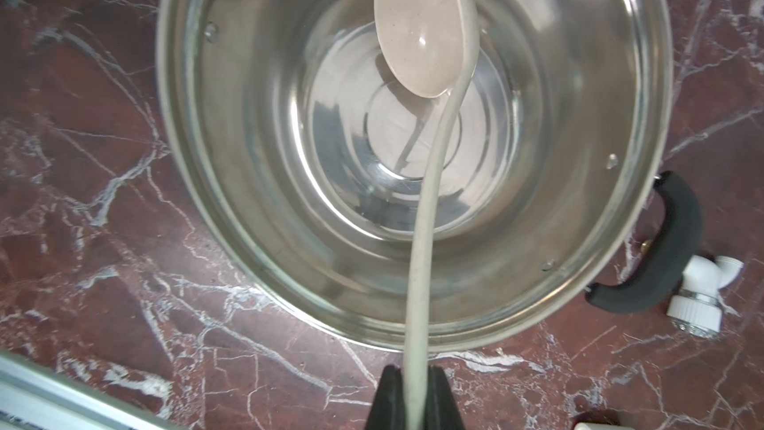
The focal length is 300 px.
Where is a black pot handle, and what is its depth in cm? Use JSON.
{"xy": [627, 298], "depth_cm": 17.4}
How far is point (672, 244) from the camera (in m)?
0.17
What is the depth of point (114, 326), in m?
0.26
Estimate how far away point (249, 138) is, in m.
0.19
